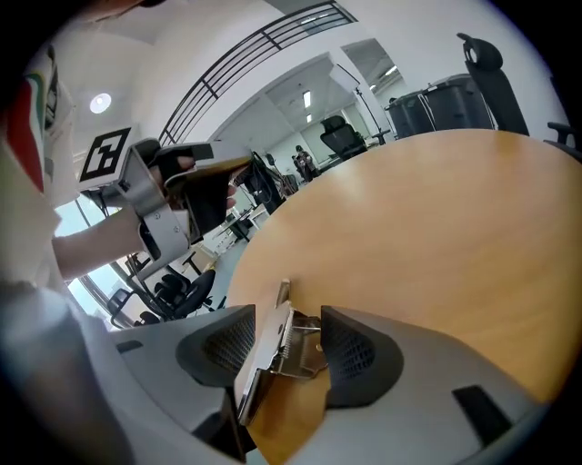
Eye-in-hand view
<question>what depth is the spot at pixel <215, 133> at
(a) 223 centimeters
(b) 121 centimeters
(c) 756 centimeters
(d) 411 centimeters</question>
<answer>a</answer>
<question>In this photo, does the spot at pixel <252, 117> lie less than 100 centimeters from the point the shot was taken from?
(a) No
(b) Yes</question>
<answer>a</answer>
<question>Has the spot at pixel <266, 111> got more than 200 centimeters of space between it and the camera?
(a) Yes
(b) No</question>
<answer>a</answer>
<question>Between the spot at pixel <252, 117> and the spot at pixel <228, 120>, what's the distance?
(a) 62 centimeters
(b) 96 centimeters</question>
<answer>b</answer>
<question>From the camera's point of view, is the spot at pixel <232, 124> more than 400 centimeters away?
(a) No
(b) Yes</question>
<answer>a</answer>
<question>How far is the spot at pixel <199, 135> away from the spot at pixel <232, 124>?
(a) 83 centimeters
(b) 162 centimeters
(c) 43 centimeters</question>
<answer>a</answer>
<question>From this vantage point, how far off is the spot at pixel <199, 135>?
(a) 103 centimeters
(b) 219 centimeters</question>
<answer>b</answer>
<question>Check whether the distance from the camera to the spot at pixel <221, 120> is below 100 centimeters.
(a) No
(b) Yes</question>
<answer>a</answer>
